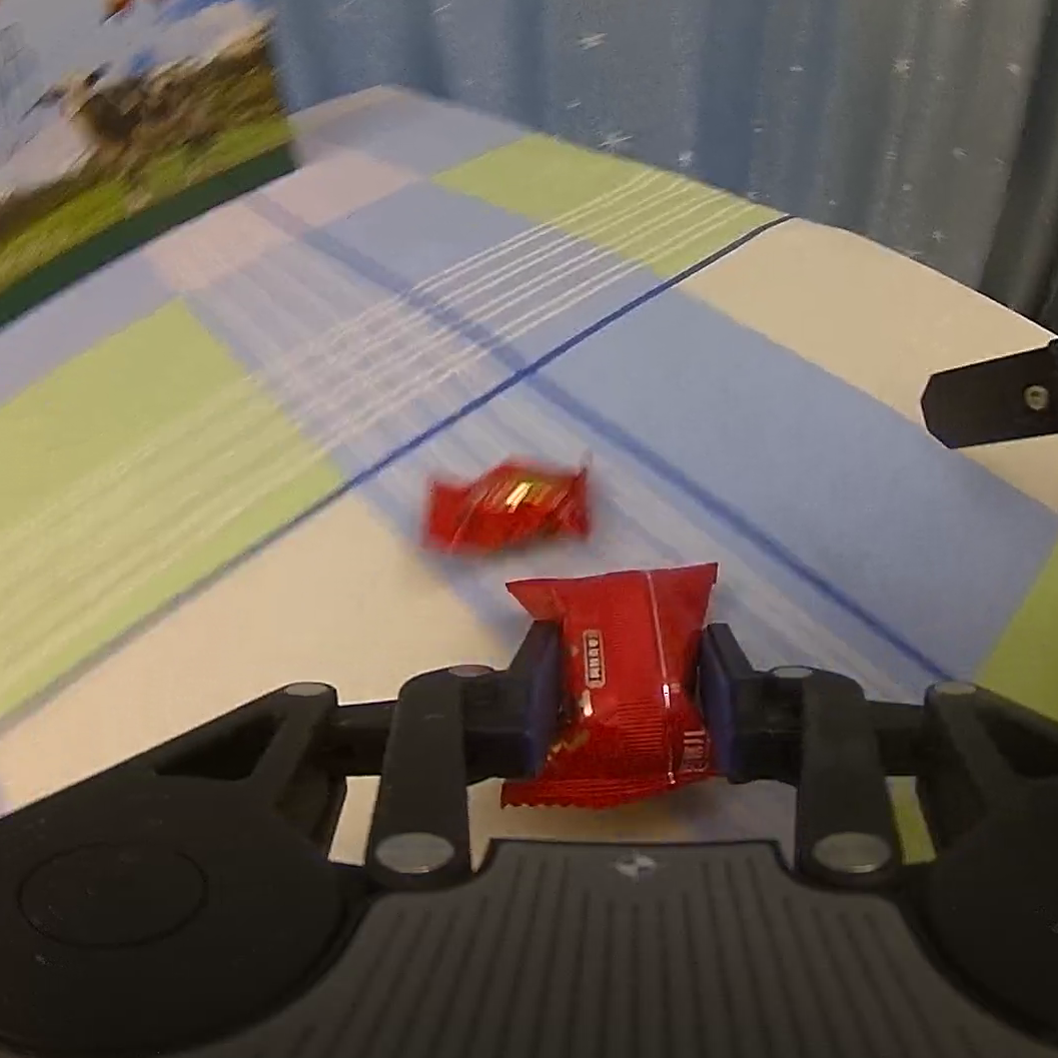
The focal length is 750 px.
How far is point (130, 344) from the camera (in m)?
0.27
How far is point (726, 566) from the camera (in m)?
0.20
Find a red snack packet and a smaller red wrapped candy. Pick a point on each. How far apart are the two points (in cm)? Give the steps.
Red snack packet: pixel (620, 626), depth ≈ 14.4 cm
Smaller red wrapped candy: pixel (509, 510), depth ≈ 19.5 cm
Gap across the image ≈ 3.5 cm
Depth gap = 19.5 - 14.4 = 5.1 cm
Distance = √(gap across the image² + depth gap²) = √(3.5² + 5.1²) = 6.2 cm
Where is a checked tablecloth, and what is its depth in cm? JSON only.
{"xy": [154, 445], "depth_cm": 22.7}
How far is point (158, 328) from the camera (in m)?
0.28
